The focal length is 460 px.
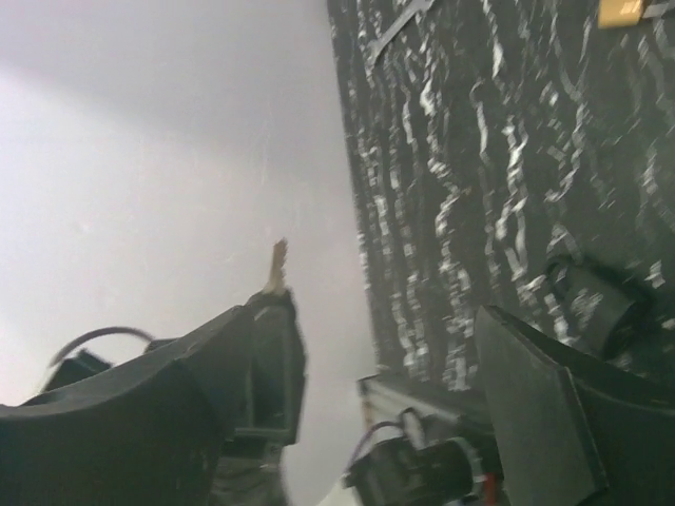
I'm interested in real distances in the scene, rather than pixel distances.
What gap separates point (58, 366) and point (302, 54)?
2.319ft

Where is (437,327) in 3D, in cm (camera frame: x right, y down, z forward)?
(12.8, 9.5, 57.6)

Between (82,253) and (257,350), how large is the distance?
56.3cm

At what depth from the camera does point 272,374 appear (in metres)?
0.244

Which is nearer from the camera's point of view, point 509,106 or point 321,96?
point 509,106

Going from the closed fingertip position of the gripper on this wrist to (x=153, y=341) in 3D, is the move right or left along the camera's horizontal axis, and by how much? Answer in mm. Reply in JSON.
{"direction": "left", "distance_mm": 281}

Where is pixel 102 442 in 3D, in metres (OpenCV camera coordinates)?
(-0.034, 0.028, 0.069)

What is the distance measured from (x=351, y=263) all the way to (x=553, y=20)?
52.5cm

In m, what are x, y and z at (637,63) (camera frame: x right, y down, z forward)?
(0.206, -0.130, 0.297)

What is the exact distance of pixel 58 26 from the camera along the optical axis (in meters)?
0.707

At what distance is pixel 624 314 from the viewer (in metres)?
0.299

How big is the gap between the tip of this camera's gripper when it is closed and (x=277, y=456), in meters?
0.152

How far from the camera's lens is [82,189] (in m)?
0.699

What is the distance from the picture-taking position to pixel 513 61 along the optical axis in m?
0.404

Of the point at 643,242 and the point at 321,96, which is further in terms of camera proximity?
the point at 321,96

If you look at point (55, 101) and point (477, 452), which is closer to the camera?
point (477, 452)

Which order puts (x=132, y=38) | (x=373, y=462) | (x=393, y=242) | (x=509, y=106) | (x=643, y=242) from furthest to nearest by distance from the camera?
(x=132, y=38)
(x=393, y=242)
(x=373, y=462)
(x=509, y=106)
(x=643, y=242)

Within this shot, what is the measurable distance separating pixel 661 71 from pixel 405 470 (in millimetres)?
415

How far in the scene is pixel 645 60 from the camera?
0.955ft

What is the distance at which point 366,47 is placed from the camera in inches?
26.39

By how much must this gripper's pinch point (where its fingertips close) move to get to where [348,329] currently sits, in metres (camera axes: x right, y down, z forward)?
(0.018, 0.119, 0.675)

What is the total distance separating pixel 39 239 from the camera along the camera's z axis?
67.5 cm

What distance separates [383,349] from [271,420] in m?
0.496

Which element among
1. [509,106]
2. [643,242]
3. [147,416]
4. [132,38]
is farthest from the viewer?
[132,38]

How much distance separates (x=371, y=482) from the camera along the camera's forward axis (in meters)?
0.469

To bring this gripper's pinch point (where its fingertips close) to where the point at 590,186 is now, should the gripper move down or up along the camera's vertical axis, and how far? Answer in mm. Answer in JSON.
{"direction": "up", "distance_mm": 71}

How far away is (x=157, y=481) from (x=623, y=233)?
0.342m
